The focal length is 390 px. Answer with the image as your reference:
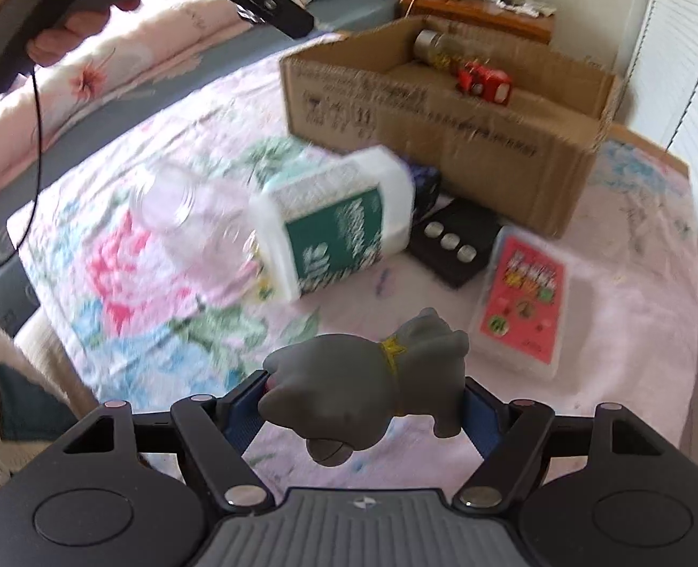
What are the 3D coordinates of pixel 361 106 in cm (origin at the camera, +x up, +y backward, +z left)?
(13.2, -27.6, -0.8)

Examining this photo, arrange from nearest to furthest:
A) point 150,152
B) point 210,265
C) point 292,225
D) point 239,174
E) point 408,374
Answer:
point 408,374
point 292,225
point 210,265
point 239,174
point 150,152

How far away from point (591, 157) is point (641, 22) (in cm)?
144.3

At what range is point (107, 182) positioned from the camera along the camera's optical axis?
325mm

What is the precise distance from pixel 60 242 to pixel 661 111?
45.99 inches

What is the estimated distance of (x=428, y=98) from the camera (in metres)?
0.239

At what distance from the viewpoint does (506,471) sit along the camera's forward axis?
62 millimetres

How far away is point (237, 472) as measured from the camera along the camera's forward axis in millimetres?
63

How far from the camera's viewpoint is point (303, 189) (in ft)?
0.658

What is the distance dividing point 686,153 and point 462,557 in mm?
806

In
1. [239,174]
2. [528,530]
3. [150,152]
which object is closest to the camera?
[528,530]

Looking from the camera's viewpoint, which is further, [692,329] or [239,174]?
[239,174]

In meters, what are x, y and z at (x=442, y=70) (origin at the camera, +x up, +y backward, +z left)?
(0.255, -0.421, -0.110)

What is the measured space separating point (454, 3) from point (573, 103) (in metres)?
0.897

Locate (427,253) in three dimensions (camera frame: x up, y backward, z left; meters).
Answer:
(0.019, -0.245, -0.049)

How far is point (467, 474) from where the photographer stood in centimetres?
16.5

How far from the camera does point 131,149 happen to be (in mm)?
359

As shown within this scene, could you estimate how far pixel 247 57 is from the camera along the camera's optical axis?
0.724 meters

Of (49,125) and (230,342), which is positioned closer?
(230,342)

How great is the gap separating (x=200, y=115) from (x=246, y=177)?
14.6cm

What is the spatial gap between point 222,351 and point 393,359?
0.129 metres

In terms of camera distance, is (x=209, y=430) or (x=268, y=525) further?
(x=209, y=430)

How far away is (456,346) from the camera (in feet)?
0.387
